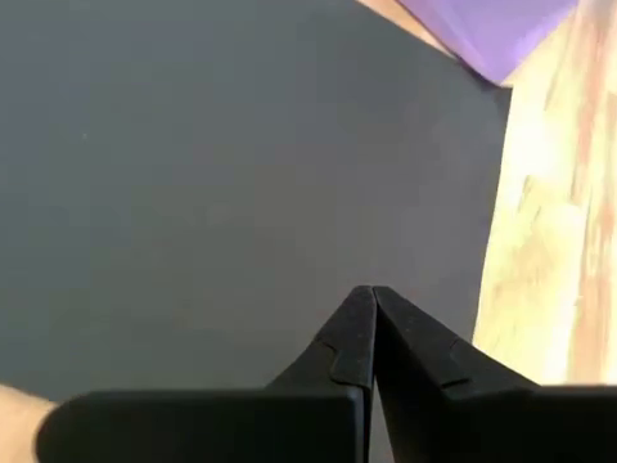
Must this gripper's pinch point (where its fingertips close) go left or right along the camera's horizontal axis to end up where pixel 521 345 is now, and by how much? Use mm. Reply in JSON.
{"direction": "right", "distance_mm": 74}

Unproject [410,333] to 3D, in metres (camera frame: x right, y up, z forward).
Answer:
(0.019, -0.019, 0.076)

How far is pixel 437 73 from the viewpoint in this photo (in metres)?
0.220

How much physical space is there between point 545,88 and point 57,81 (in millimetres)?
257

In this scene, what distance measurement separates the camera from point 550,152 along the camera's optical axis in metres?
0.227

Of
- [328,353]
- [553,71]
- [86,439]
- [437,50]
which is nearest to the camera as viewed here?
[86,439]

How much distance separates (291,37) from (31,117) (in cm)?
11.2

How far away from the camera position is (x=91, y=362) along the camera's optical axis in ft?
0.411

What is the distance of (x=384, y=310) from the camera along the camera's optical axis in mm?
88

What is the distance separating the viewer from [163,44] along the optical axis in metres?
0.174

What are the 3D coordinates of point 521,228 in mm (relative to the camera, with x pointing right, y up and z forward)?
(105, 2, 198)

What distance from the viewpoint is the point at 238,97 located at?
0.576ft

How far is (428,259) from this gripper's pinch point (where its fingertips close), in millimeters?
74

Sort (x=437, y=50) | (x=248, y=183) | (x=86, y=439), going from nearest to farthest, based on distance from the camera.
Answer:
(x=86, y=439) → (x=248, y=183) → (x=437, y=50)

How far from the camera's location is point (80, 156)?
14.7cm

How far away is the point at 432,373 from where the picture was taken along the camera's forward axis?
0.203ft

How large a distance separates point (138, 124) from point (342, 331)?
4.74 inches

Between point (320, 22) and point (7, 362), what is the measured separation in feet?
0.613

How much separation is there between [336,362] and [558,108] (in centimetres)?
25.2

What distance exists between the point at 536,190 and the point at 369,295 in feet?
0.523

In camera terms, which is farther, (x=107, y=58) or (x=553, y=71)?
(x=553, y=71)

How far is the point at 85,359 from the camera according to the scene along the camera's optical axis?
125 mm

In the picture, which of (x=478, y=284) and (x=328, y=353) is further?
(x=478, y=284)

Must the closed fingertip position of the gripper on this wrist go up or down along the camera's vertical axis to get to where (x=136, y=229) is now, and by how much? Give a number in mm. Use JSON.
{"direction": "up", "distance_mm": 21}

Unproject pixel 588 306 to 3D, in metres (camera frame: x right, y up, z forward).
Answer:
(0.137, -0.037, 0.192)

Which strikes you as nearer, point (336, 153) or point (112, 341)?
point (112, 341)

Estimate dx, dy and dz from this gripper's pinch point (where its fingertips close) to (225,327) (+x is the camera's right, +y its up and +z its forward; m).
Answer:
(-0.046, -0.012, 0.032)
